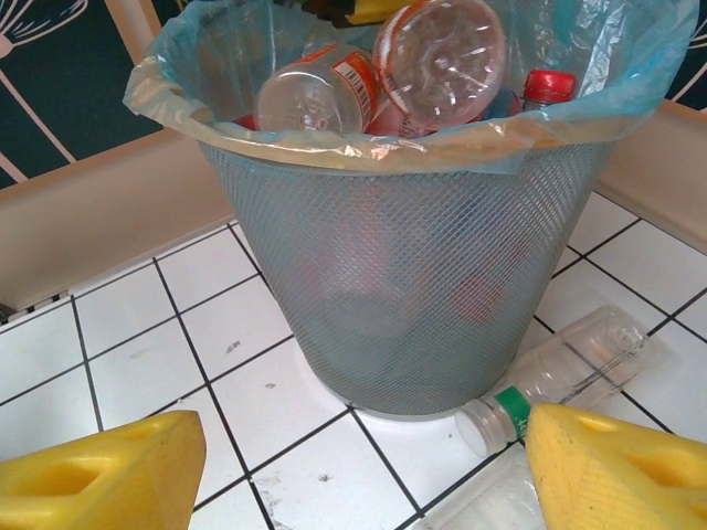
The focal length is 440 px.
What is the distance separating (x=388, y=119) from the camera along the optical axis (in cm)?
22.6

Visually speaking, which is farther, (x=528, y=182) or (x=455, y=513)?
(x=455, y=513)

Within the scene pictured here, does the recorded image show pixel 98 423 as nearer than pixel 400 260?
No

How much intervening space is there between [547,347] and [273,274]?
25.0cm

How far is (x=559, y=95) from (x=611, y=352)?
9.07 inches

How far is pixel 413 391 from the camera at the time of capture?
1.073ft

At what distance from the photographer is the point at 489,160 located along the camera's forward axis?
14.4 centimetres

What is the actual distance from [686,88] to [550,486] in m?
0.520

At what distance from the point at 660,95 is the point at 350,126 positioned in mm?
135

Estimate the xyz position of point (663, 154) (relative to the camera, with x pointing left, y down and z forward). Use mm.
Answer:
(-350, -131, 488)

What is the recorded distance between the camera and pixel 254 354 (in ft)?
1.421

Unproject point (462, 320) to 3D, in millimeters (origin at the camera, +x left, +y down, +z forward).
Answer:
(-64, 30, 255)

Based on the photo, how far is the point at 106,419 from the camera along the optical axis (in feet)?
1.319

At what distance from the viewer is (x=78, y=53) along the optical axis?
17.39 inches

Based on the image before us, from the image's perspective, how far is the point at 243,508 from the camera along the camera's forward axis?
1.115 feet

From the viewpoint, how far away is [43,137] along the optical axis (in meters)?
0.469

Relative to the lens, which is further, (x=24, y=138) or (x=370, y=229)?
(x=24, y=138)

